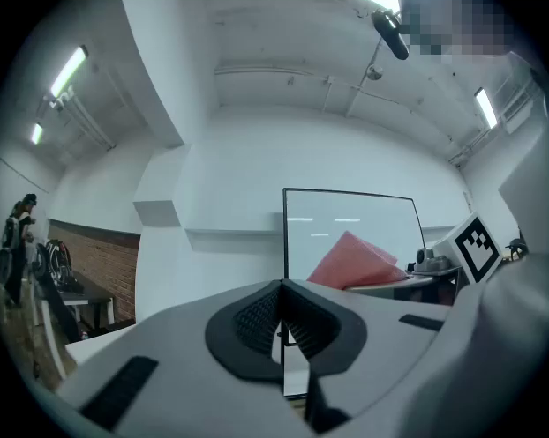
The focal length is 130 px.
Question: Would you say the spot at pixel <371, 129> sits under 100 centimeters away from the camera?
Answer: no

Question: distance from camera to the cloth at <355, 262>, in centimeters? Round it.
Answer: 13 centimeters

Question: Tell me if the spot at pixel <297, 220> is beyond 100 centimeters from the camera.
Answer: no

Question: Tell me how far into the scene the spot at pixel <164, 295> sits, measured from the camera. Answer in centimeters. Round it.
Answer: 67 centimeters

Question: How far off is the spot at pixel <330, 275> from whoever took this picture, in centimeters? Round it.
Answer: 15 centimeters

